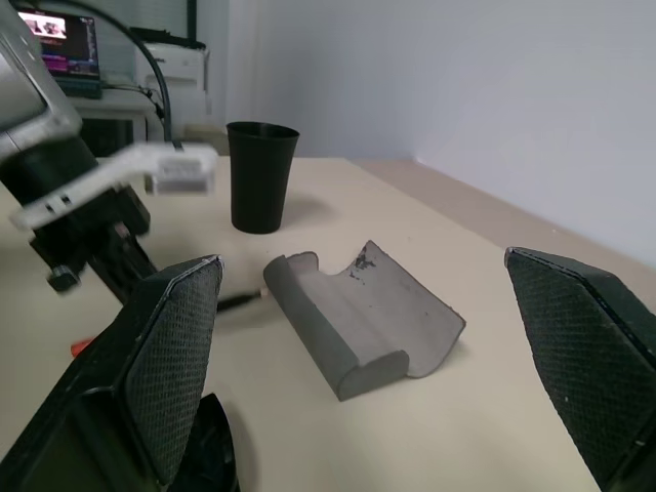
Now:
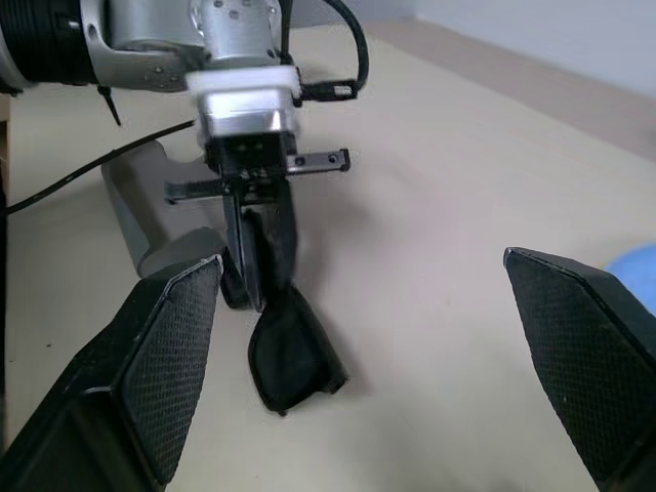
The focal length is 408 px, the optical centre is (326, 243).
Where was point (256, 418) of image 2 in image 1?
out of view
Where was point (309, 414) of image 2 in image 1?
out of view
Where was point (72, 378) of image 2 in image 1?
on the gripper
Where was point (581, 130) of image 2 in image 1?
hidden
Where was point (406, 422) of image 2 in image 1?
out of view
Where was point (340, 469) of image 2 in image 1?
out of view
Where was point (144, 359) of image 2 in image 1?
on the gripper
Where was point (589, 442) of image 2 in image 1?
on the gripper
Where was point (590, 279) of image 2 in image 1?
on the gripper
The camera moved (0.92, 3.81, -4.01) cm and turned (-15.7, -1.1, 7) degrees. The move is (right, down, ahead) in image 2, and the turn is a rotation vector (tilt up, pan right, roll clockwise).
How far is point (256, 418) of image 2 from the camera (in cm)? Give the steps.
Same point in image 1: out of view, so can't triangulate
Depth ~ 20.7 cm
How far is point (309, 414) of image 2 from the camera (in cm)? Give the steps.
Same point in image 1: out of view, so can't triangulate
Depth ~ 21.0 cm
